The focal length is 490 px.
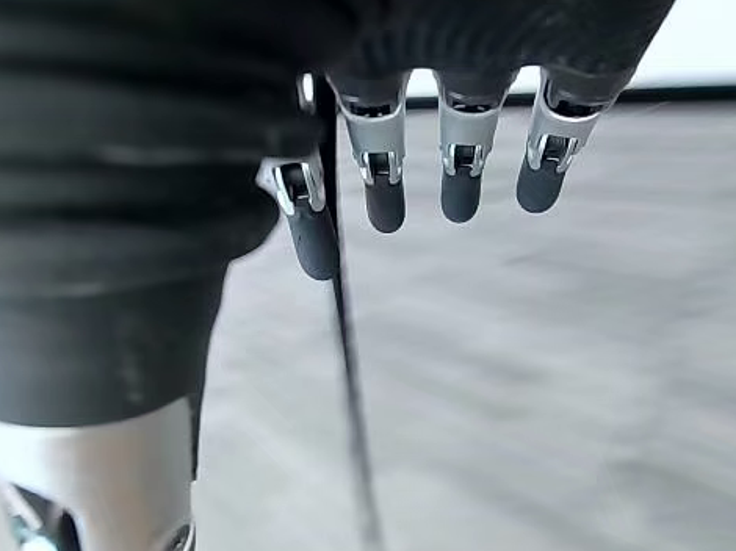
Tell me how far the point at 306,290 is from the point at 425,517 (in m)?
0.561

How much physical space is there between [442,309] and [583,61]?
32.15 inches

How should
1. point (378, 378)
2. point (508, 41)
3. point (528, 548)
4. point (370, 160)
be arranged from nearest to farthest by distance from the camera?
1. point (508, 41)
2. point (370, 160)
3. point (528, 548)
4. point (378, 378)

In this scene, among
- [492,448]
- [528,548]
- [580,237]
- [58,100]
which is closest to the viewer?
[58,100]

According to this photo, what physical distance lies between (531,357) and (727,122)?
1.452 ft

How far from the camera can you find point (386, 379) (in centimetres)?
88.7

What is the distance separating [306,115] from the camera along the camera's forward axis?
63 millimetres

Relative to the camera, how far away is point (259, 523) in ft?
2.944

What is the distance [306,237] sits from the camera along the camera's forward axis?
0.174m

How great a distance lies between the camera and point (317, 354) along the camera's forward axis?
100.8cm

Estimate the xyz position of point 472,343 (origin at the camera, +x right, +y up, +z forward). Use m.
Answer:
(0.174, -0.114, 0.819)

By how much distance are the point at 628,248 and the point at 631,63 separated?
738mm

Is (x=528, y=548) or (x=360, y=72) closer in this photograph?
(x=360, y=72)

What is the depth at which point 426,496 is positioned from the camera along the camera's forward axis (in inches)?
29.20

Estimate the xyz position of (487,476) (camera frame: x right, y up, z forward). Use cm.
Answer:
(17.6, -29.6, 70.3)

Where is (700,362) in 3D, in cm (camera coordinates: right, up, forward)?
(42.4, -11.1, 62.3)

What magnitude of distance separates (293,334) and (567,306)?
22.55 inches

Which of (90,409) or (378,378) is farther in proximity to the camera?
(378,378)

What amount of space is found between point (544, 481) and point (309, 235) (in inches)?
24.47

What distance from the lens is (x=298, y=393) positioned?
3.250ft

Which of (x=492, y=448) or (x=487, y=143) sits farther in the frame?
(x=492, y=448)

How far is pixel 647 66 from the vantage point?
0.796m

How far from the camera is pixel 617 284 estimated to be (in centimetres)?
72.9
